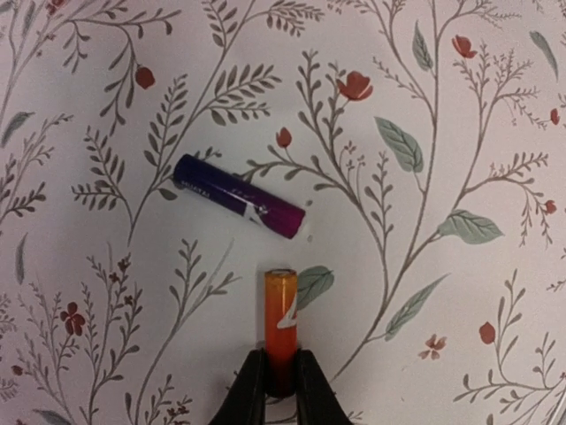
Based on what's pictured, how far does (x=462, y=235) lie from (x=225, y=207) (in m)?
0.08

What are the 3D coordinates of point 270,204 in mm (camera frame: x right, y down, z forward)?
(-3, -1, 90)

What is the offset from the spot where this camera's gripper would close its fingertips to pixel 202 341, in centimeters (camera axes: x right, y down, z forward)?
(-2.8, -0.6, 0.4)

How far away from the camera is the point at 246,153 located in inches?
3.91

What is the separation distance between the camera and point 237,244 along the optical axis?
98 millimetres

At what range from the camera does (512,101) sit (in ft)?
0.32

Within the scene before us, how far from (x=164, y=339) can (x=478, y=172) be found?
13.1 cm

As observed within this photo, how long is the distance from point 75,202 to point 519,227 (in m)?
0.18

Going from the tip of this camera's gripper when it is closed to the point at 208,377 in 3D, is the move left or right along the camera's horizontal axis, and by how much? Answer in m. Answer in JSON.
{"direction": "left", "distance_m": 0.027}

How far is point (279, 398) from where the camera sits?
9.5cm

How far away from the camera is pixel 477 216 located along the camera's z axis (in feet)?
0.32

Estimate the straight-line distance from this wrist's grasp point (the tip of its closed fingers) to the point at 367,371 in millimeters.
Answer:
31

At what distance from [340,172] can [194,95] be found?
5.9 cm

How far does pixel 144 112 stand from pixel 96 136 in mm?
23

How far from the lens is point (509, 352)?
0.303ft

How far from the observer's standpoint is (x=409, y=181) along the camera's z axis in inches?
3.83

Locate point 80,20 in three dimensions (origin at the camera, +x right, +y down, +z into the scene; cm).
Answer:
(-9.8, -9.1, 10.5)

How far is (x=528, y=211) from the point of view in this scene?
3.74 inches

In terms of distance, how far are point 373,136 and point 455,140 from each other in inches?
1.31

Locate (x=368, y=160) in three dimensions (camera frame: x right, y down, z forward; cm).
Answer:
(3.0, -1.6, 9.8)

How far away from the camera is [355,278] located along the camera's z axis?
9.6 cm

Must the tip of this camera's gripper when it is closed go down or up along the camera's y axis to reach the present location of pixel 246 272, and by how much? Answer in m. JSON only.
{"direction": "up", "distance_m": 0.032}
